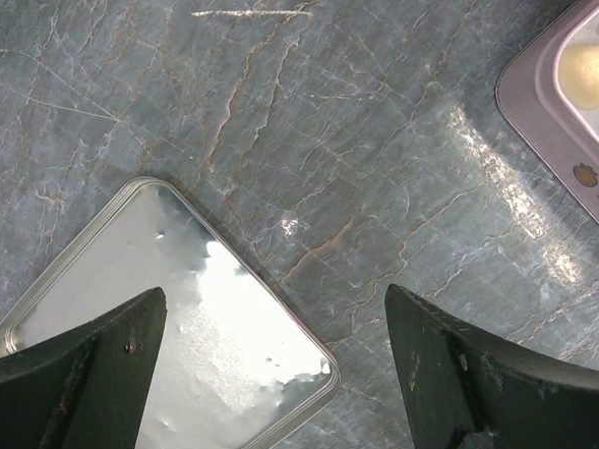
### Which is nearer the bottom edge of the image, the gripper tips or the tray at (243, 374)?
the tray at (243, 374)

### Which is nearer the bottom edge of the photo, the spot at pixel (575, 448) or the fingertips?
the spot at pixel (575, 448)

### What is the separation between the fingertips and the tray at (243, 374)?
13.5 cm

